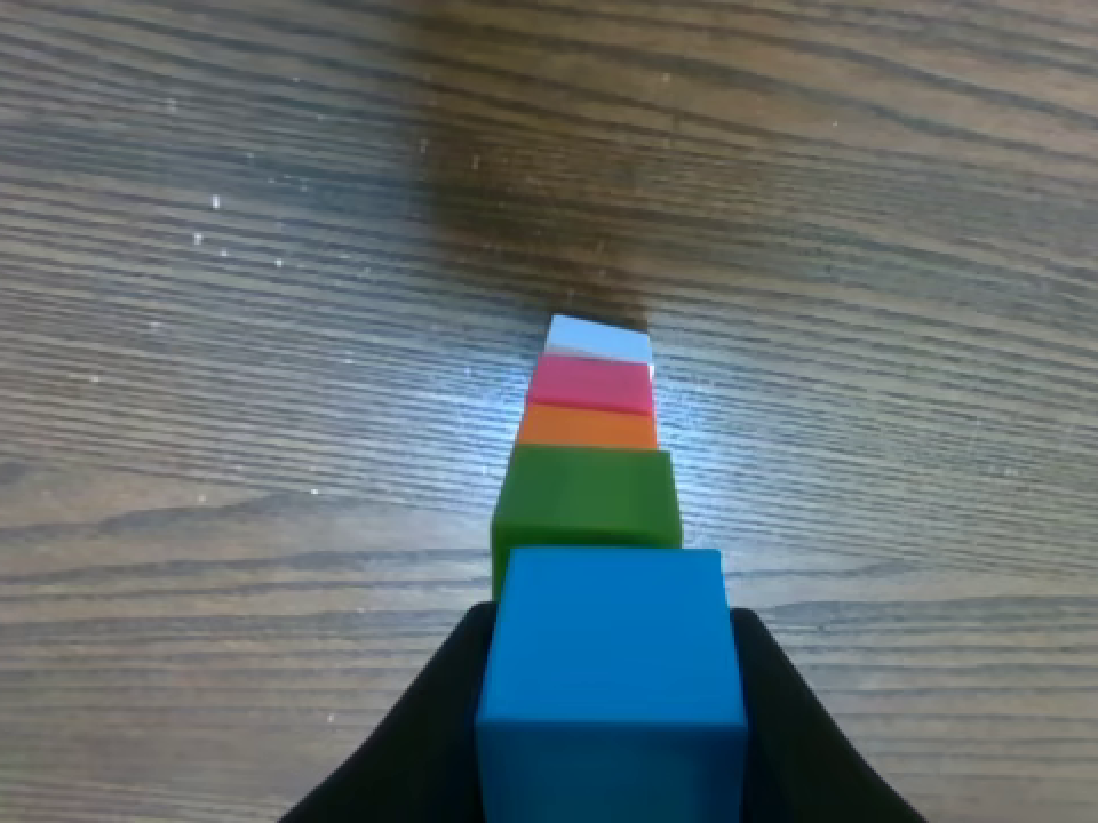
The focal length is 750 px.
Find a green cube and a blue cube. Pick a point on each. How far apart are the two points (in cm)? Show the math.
Green cube: pixel (582, 494), depth: about 10.9 cm
Blue cube: pixel (614, 721), depth: about 7.0 cm
Offset in the image plane: about 1.8 cm
Depth offset = 10.9 - 7.0 = 3.9 cm
Total distance = sqrt(offset in the image plane^2 + depth offset^2) = sqrt(1.8^2 + 3.9^2) = 4.3 cm
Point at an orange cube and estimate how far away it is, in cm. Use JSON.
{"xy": [557, 424], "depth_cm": 13.1}
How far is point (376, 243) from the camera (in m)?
0.189
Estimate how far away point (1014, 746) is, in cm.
24.9
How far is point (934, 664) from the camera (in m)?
0.236
